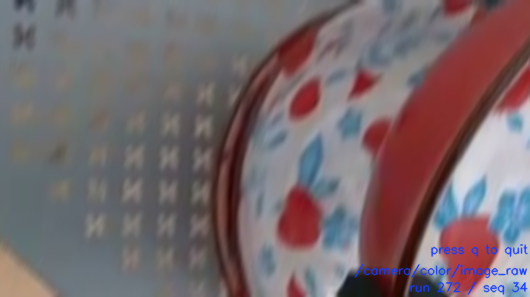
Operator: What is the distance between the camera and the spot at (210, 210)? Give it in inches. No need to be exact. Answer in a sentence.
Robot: Relative to the camera, the spot at (210, 210) sits at a depth of 9in.
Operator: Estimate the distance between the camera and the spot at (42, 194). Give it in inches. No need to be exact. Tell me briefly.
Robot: The spot at (42, 194) is at a depth of 8in.
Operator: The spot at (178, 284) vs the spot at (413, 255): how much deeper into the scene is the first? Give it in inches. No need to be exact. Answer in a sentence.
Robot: From the camera, the spot at (178, 284) is more distant than the spot at (413, 255) by 5in.
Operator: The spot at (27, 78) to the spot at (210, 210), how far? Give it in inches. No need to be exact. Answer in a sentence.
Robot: The Euclidean distance from the spot at (27, 78) to the spot at (210, 210) measures 3in.
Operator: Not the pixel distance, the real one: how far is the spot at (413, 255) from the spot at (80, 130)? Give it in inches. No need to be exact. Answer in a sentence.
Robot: The Euclidean distance from the spot at (413, 255) to the spot at (80, 130) measures 6in.
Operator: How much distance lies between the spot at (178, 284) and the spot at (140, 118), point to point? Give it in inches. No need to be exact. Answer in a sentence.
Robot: The distance from the spot at (178, 284) to the spot at (140, 118) is 2in.
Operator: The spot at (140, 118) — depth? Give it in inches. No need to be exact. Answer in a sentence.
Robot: The distance between the camera and the spot at (140, 118) comes out to 9in.
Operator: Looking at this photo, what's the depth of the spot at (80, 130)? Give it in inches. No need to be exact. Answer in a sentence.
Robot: Seen from the camera, the spot at (80, 130) lies at a depth of 8in.
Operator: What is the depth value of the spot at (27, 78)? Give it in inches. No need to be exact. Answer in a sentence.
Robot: The distance from the camera to the spot at (27, 78) is 8in.
